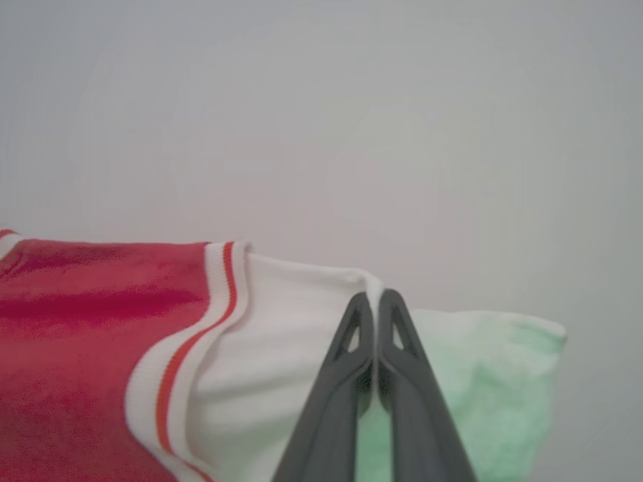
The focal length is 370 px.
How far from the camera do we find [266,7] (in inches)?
9.80

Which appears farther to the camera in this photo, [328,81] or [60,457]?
[328,81]

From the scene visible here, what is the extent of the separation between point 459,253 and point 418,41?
14.5cm

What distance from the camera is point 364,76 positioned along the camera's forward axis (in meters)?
0.243

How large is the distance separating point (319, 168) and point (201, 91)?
94 mm

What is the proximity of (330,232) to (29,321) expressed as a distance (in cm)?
17.0

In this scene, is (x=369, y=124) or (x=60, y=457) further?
(x=369, y=124)

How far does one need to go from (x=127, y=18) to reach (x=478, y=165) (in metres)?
0.256

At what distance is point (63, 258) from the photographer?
0.216m

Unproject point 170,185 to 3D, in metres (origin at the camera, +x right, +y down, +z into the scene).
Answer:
(-0.101, -0.037, 0.263)

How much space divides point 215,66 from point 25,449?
23.9 centimetres

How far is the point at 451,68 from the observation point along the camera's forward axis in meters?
0.237

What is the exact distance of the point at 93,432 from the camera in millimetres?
189

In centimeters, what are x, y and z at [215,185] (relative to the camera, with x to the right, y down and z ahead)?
(-7.0, -3.7, 26.0)

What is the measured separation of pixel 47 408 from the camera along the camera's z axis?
191 millimetres

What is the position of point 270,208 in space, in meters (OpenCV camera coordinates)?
(-0.034, -0.022, 0.256)

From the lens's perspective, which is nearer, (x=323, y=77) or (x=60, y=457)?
(x=60, y=457)

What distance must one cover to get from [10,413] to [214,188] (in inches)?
6.23

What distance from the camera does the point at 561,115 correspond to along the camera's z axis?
232mm

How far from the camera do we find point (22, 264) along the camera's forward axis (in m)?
0.215

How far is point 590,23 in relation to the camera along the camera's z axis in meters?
0.224
